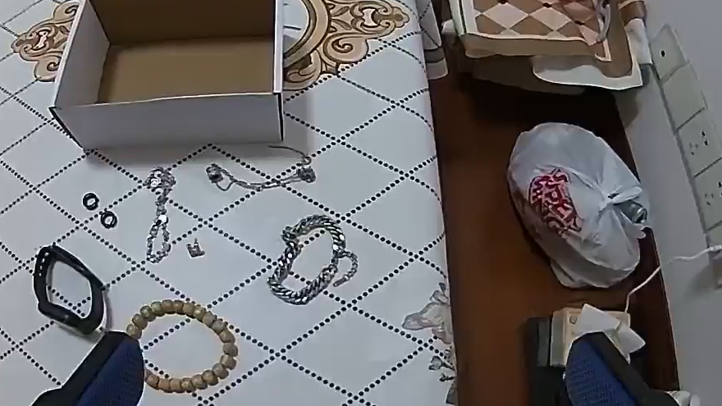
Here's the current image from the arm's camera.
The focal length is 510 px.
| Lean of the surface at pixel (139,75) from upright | 89 degrees |
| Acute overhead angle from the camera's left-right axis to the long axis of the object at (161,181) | 88 degrees |
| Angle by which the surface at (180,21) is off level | 86 degrees |
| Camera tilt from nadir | 23 degrees |
